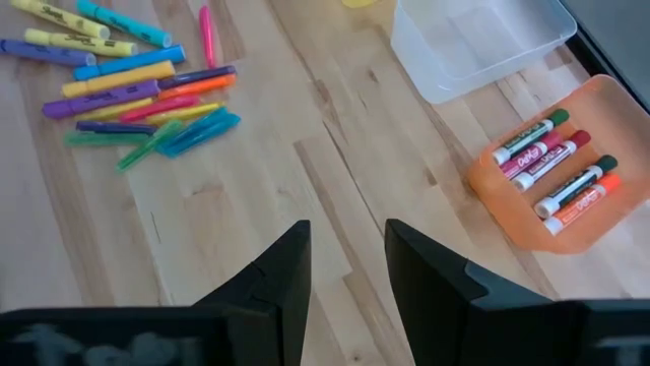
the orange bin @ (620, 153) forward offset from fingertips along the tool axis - 27.7 cm
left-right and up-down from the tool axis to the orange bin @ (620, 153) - Right by 33.8 cm and down by 4.9 cm
